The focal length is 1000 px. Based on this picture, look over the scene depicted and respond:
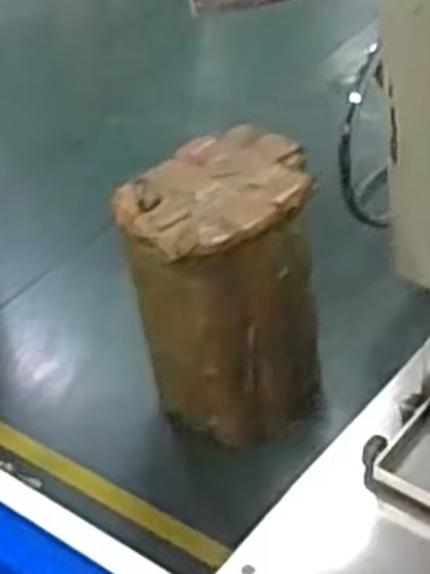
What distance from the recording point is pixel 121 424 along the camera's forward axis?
86.79 inches

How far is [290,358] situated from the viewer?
5.954ft

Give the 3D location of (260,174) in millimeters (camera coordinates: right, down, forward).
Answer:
(81, -202, 1786)

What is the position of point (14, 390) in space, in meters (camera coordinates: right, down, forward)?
(-0.451, 0.231, 2.341)

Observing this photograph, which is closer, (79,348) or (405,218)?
(405,218)

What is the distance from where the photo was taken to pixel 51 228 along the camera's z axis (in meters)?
2.673

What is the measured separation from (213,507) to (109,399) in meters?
0.453

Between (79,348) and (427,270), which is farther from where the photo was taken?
(79,348)

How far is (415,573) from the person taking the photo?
0.840 metres

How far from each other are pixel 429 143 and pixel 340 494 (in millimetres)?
924

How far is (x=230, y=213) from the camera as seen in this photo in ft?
5.468

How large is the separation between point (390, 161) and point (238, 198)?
295 millimetres

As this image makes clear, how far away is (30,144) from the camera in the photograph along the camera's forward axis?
9.550 feet

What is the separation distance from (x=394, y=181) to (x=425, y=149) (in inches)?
4.63

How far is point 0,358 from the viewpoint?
2424mm

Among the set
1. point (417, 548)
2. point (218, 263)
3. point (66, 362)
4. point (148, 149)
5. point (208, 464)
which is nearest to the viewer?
point (417, 548)

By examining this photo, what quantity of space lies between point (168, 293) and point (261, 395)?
246mm

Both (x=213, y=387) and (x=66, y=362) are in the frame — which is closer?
(x=213, y=387)

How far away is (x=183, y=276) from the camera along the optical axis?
1.726 metres

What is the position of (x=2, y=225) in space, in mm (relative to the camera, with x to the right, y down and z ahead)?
(-556, -166, 2679)

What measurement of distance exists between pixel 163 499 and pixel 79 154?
4.009ft

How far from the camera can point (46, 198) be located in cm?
274.3

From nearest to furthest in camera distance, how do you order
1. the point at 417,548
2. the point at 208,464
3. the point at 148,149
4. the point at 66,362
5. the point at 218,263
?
the point at 417,548, the point at 218,263, the point at 208,464, the point at 66,362, the point at 148,149
